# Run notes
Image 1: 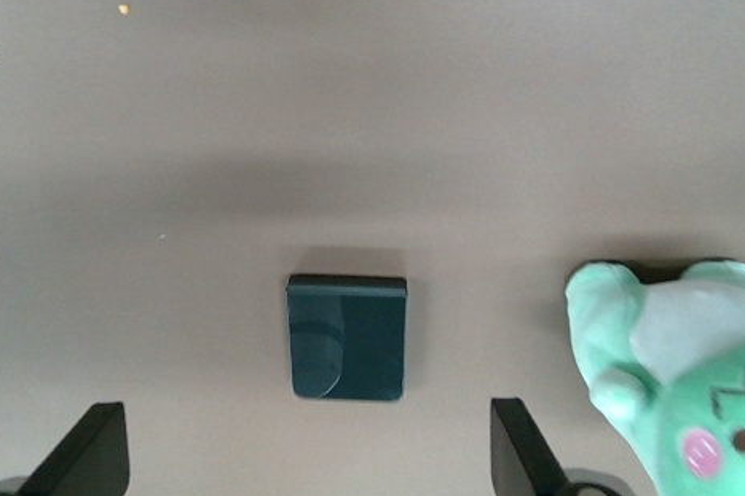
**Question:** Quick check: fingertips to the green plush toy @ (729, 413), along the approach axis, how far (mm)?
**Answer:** 52 mm

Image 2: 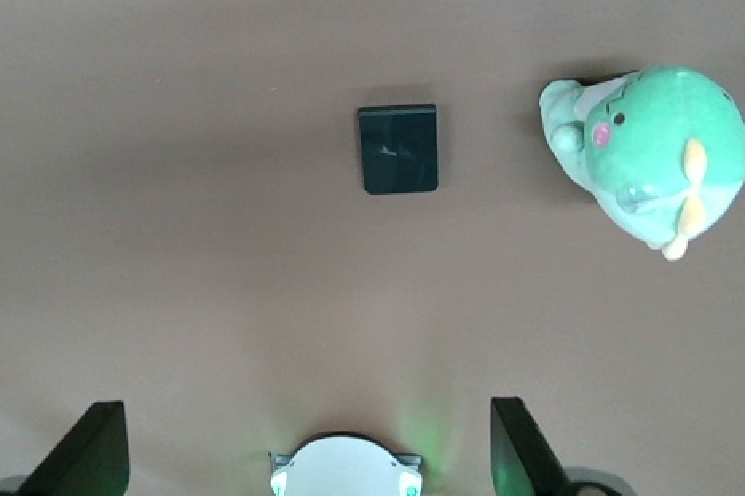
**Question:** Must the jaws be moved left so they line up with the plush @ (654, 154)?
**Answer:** no

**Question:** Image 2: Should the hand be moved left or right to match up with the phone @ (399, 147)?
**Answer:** right

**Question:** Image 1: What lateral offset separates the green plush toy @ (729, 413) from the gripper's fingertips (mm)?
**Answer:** right 148 mm

